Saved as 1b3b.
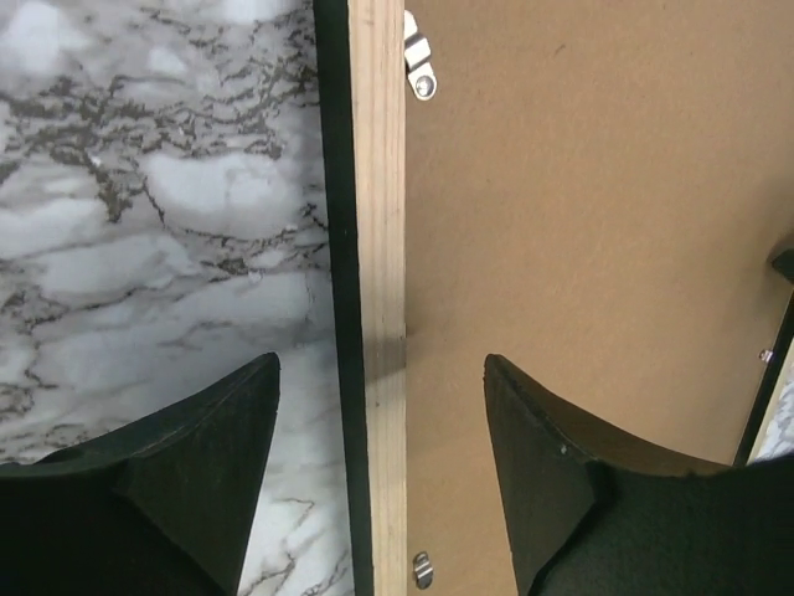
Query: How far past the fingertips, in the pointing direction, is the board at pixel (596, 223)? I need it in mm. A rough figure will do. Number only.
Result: 73
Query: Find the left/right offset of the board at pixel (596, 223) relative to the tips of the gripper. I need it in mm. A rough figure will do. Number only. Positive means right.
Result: +88
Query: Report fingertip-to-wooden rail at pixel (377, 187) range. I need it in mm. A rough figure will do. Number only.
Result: 53
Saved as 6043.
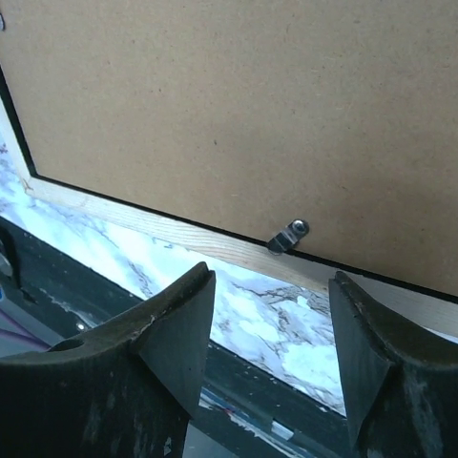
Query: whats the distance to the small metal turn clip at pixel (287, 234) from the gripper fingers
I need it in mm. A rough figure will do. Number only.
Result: 23
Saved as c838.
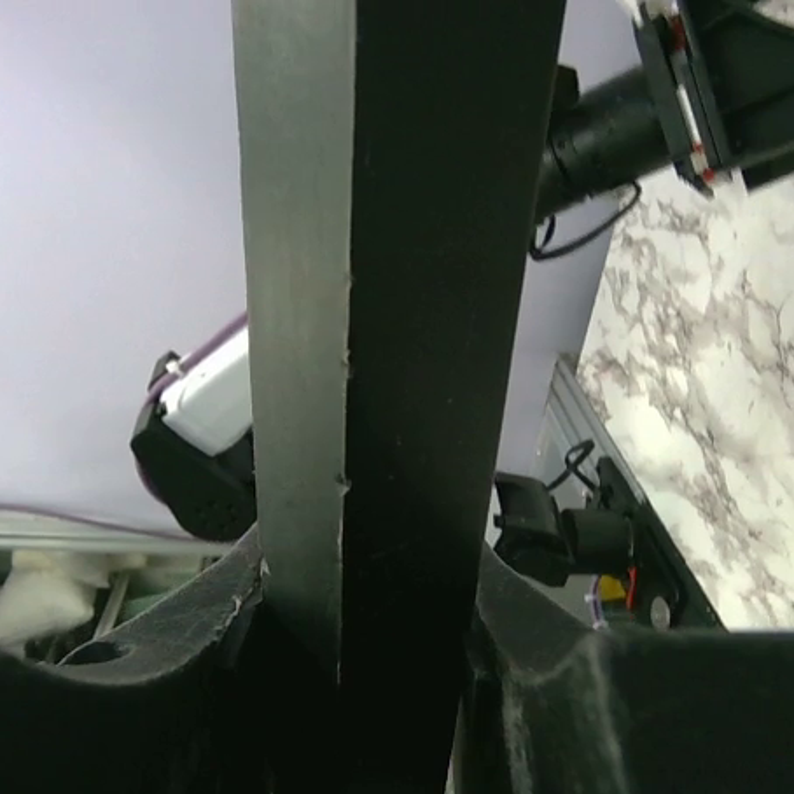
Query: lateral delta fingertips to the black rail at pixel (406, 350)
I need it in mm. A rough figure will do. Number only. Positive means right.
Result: +5
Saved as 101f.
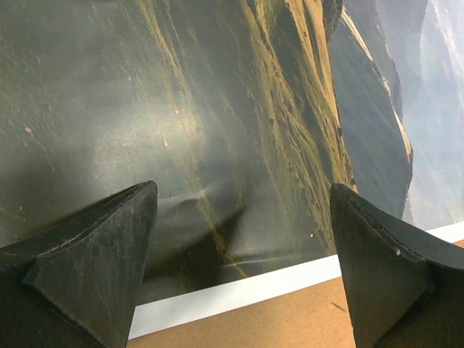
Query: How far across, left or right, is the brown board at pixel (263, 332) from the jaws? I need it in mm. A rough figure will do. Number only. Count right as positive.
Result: +9
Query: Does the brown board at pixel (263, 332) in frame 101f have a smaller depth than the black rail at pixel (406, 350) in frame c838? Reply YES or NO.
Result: NO
